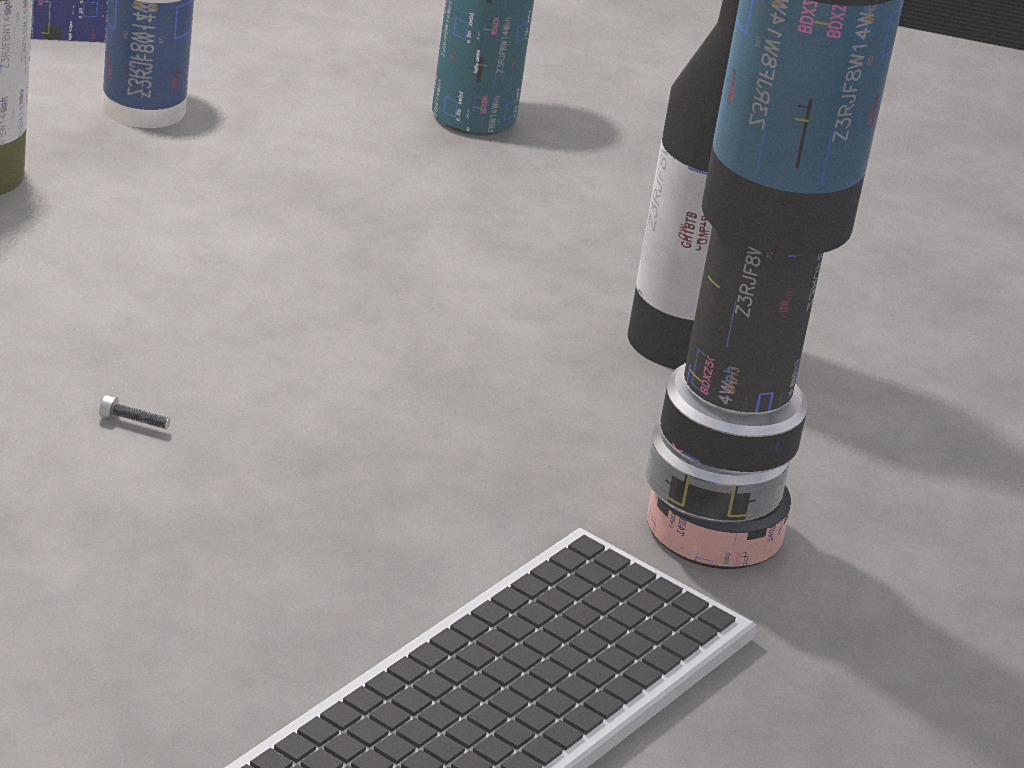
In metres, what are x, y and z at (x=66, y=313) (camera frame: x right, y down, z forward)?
(-0.293, -0.046, 1.928)

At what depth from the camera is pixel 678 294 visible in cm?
193.8

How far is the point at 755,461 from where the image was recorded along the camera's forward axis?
1734 mm

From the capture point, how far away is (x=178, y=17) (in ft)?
6.946

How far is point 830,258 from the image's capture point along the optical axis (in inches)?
83.61

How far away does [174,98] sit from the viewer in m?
2.154

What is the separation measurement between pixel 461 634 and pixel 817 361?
438 millimetres

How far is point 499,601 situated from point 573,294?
0.390 meters

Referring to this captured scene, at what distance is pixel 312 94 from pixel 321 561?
598 millimetres

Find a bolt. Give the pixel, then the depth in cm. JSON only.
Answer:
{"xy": [124, 411], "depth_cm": 182.3}

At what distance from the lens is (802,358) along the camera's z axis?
2001 millimetres

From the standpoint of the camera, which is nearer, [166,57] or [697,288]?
[697,288]

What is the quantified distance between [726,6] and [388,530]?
398mm

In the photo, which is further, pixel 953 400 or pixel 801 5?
pixel 953 400

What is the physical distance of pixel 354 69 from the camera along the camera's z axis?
2.279 metres

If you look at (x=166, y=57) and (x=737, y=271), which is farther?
(x=166, y=57)

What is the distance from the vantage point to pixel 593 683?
1644 millimetres

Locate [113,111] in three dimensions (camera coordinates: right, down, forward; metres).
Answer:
(-0.293, -0.200, 2.156)
